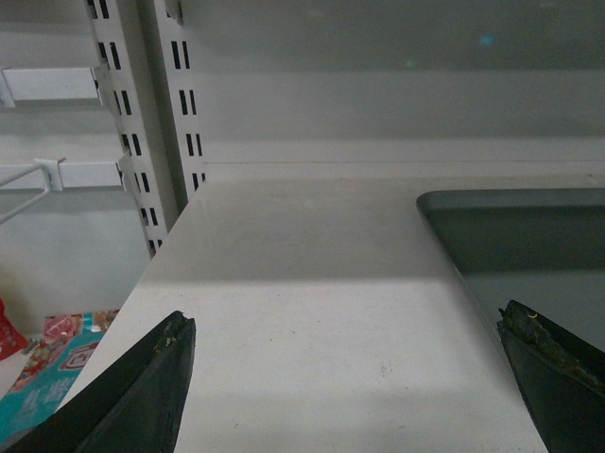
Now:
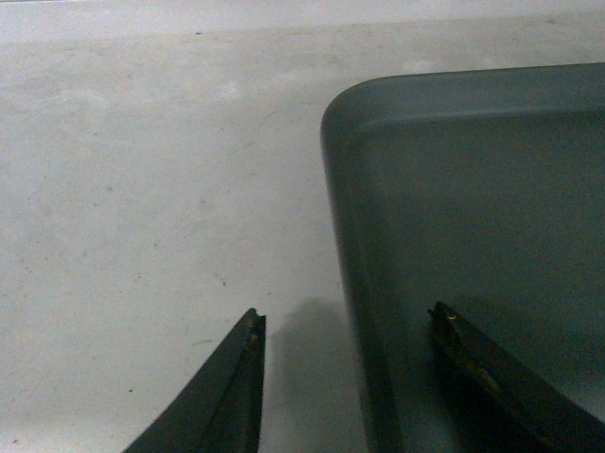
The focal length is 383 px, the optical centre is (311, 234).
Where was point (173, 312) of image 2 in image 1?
[369, 256]
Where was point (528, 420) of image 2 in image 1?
on the gripper
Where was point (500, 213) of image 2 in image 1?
[488, 234]
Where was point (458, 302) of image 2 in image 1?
moved
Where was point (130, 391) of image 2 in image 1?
[361, 272]
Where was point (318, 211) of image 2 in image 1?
[415, 234]
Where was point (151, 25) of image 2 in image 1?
[321, 174]
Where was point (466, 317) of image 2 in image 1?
on the gripper
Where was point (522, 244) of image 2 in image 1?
[497, 241]
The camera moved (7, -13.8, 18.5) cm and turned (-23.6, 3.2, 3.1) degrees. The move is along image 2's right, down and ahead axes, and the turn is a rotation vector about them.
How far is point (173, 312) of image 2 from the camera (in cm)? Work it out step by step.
In image 1: (369, 256)
Lens distortion: small
Without the rotation = (369, 256) rotated by (23.6, -3.2, -3.1) degrees = (347, 90)
Shift in y = 90 - 312 = -222 px
Pixels from centre = 90 - 234 = -144 px
Depth = (focal length × move down - pixels from centre × move ahead) / shift = (383 × (-13.8) - (-144) × 18.5) / (-222) = (-5285.4 - (-2664)) / (-222) = -2621.4 / (-222) = 11.8 cm
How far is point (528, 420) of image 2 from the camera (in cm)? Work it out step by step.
In image 1: it moves with the camera, so can't triangulate
Depth ≈ 6.3 cm
